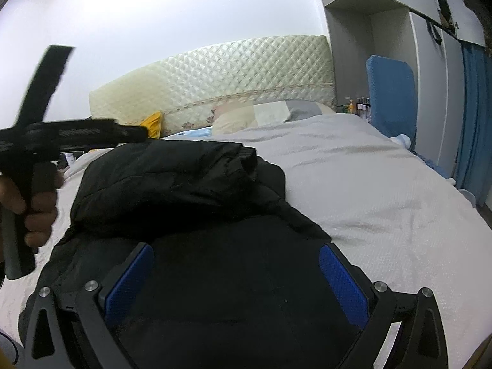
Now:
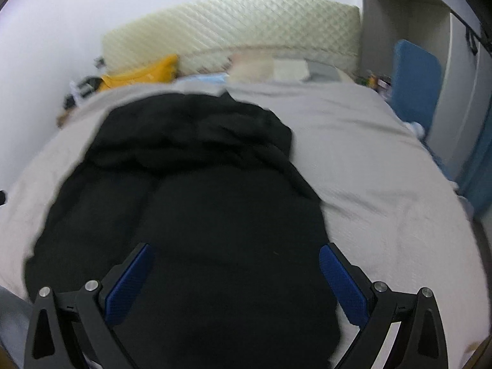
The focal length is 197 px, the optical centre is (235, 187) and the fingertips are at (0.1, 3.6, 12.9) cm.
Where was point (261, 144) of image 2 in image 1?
[252, 187]
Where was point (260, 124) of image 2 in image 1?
[249, 161]
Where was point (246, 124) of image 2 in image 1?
[234, 159]
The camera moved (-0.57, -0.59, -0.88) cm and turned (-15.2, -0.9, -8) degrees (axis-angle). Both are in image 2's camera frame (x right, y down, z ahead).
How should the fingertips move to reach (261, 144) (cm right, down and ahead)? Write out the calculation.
In image 1: (252, 187)
Lens distortion: small
Corrected for the turn = (252, 187) rotated by (15.2, 0.9, 8) degrees = (259, 136)
Parallax in y = 136 − 144 = -8 px, too small to triangulate
Depth ≈ 33.1 cm
Right of the camera ≈ 4.5 cm
Down from the camera ≈ -7.4 cm
From the fingertips = (right, down, depth) − fingertips = (4.5, -7.4, 33.1) − (0.1, 3.6, 12.9) = (4.4, -11.0, 20.2) cm
Would closing now pinch that exact spot? no
